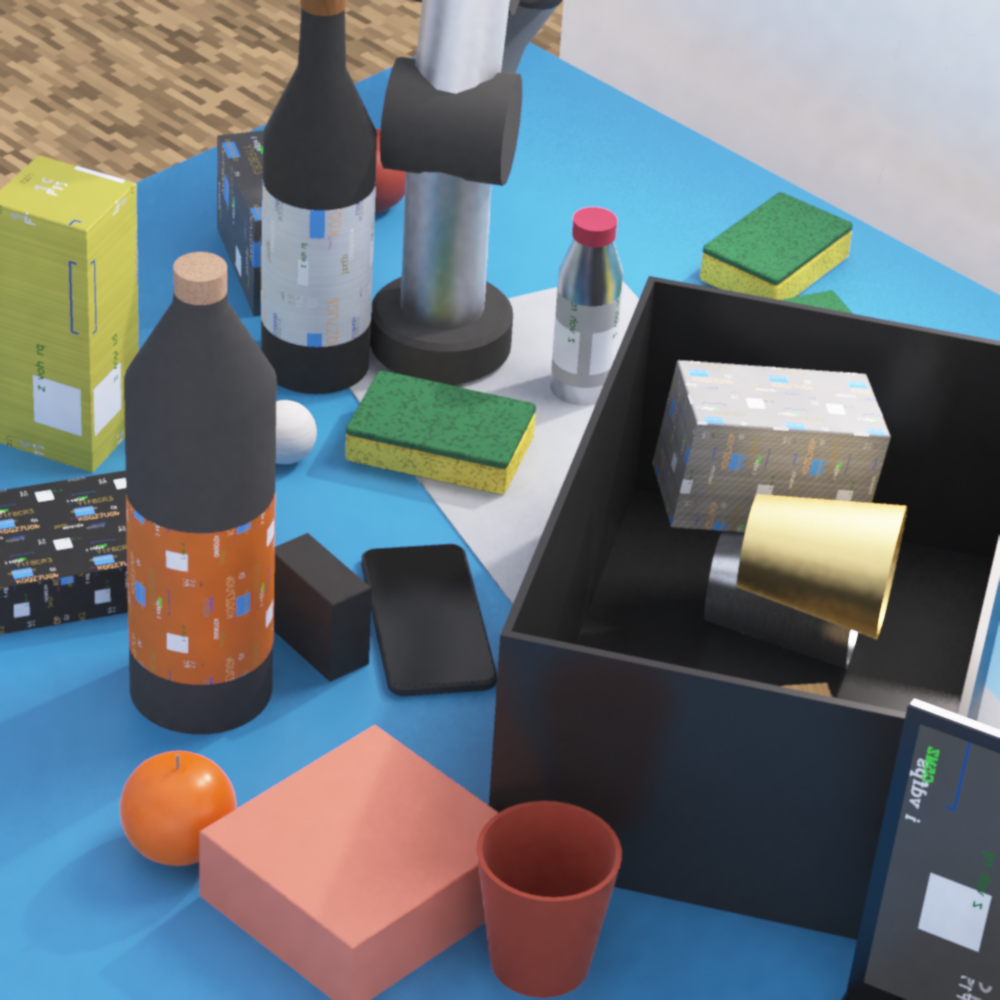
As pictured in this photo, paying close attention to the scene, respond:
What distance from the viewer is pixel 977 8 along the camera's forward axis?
2541 mm

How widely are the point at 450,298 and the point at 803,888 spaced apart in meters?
0.581

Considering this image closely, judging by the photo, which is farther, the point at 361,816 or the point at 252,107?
the point at 252,107

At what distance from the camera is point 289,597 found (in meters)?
2.121

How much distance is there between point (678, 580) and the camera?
2.209m

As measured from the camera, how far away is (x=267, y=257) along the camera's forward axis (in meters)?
2.313

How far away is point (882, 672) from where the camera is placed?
2146mm

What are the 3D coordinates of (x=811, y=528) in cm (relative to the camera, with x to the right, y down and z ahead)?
(18.6, 1.7, 203.3)

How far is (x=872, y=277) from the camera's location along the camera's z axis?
2515 millimetres

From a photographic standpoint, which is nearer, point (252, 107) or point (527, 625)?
point (527, 625)

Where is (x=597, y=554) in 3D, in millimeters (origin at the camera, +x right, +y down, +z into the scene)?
(62, 35, 2171)

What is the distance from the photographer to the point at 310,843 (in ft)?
6.322

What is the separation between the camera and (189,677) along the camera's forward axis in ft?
6.711

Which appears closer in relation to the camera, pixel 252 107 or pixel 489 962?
pixel 489 962

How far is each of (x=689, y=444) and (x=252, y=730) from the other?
1.043 feet

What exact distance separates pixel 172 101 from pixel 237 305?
1782 mm

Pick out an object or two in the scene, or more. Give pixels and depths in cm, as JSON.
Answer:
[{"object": "sponge", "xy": [776, 249], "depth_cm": 248.2}]

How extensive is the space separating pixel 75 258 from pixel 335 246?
7.71 inches
